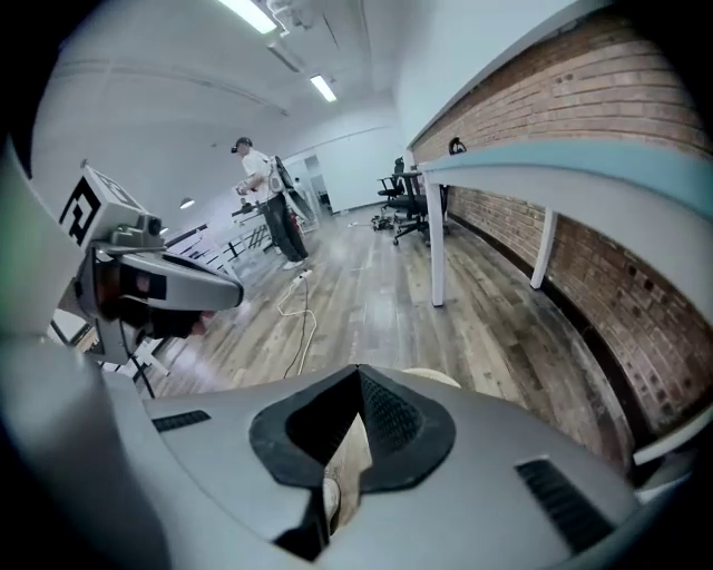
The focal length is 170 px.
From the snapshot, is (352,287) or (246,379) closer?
(246,379)

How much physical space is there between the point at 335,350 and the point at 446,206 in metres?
1.734

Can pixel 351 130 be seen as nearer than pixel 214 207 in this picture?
Yes

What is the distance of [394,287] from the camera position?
1241 mm

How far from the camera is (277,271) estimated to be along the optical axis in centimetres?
222.8

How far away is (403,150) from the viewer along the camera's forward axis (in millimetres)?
3935

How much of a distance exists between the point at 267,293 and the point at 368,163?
14.987 feet

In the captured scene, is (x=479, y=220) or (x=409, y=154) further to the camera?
(x=409, y=154)

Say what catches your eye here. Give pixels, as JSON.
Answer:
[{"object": "standing person", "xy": [266, 206]}, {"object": "bin", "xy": [432, 374]}]

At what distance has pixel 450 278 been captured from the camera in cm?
114.8

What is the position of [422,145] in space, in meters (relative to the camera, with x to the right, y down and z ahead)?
(1.332, -2.796, 2.734)

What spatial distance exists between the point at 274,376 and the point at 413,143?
4784 mm

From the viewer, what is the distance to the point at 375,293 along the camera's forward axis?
1243mm

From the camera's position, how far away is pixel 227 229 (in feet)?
6.001

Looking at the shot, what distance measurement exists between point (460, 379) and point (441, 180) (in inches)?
30.09

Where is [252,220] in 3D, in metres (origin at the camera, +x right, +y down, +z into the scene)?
(-1.602, -0.944, 2.249)

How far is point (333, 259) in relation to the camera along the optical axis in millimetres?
2022

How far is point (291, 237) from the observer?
6.816 ft
